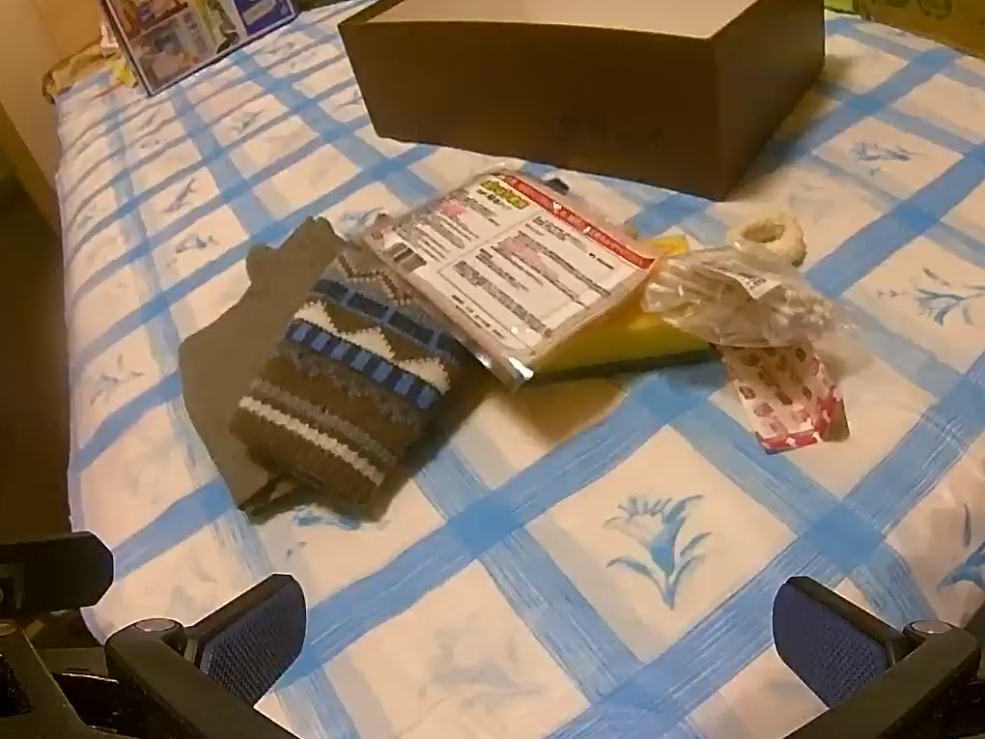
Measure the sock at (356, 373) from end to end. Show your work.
Actual size ≈ 11.3 cm
Opposite edges: (288, 475), (412, 293)
Apparent size = √((412 − 288)² + (475 − 293)²) = 220 px
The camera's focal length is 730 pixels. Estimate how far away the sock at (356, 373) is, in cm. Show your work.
Distance = focal length × actual size ÷ apparent size = 730 × 11.3 ÷ 220 = 37.5 cm
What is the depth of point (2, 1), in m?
1.188
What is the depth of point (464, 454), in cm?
36.3
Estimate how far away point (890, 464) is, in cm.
30.4
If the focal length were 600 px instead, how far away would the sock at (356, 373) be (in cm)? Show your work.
Distance = focal length × actual size ÷ apparent size = 600 × 11.3 ÷ 220 = 30.8 cm
